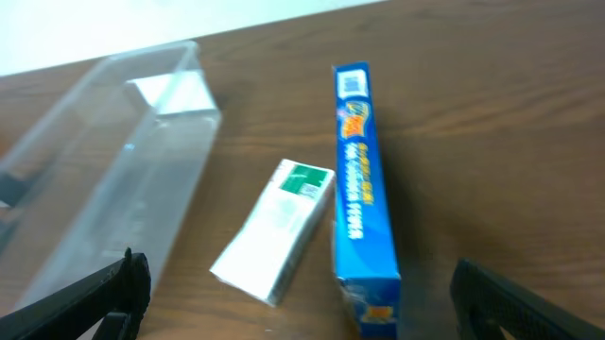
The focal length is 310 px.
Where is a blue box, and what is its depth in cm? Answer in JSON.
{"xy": [366, 270], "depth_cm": 13.0}
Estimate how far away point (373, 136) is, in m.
0.178
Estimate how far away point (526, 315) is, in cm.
6.6
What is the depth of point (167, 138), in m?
0.350
